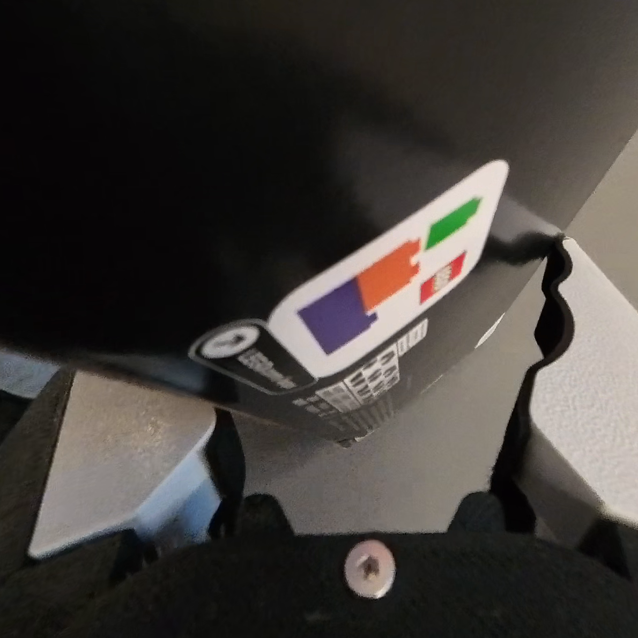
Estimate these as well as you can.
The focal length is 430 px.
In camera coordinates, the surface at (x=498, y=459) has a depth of 0.19 meters.
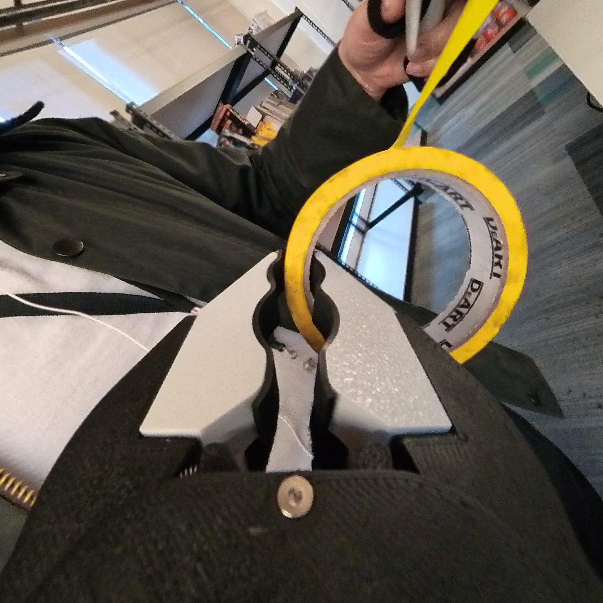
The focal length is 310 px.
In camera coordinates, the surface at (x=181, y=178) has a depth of 0.37 meters.
